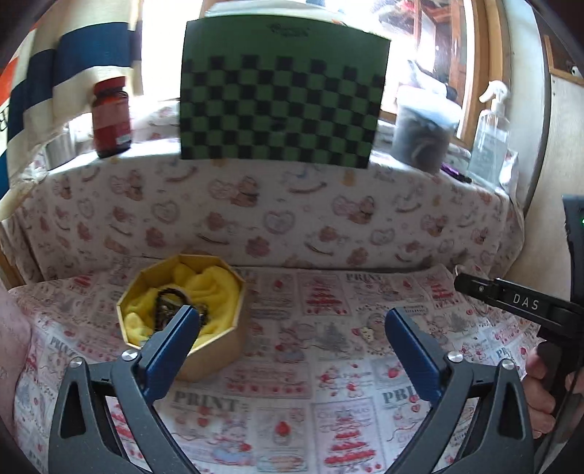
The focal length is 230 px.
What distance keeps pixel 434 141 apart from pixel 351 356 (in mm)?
273

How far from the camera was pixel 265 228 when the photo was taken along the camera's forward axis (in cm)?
25.7

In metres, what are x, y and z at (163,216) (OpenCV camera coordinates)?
(-0.150, -0.033, 0.232)

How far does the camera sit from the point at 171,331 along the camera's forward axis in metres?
0.080

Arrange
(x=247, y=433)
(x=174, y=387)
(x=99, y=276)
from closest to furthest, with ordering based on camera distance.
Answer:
(x=247, y=433), (x=174, y=387), (x=99, y=276)

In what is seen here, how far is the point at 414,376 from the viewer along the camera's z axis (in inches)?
2.72

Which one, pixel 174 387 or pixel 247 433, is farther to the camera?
pixel 174 387

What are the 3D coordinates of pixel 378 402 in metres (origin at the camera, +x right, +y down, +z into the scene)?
(0.076, 0.138, 0.148)

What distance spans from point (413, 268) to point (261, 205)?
255mm

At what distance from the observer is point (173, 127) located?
26.2 centimetres

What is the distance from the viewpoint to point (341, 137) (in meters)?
0.177

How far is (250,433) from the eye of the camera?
0.119 metres

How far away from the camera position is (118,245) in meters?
0.248

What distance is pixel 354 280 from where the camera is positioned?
28.5cm

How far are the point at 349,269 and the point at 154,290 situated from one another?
246 mm

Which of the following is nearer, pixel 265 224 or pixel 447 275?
pixel 265 224

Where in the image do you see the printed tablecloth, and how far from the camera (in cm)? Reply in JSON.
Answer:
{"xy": [292, 382], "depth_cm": 16.4}

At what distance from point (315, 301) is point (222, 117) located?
20.7 cm
